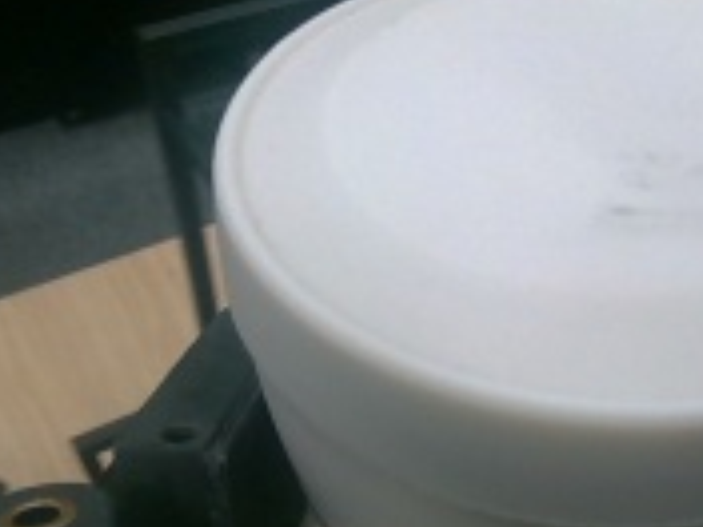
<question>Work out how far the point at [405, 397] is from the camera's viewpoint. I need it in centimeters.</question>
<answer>Depth: 5.9cm.</answer>
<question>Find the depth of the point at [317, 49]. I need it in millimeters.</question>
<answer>The depth is 80mm.</answer>
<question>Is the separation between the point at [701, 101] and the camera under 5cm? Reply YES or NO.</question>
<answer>NO</answer>
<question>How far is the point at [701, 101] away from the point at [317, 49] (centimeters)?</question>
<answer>Just about 3.4cm.</answer>
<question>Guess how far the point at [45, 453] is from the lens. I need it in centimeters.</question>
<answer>It's 59.2cm away.</answer>
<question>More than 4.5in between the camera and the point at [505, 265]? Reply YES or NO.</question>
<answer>NO</answer>
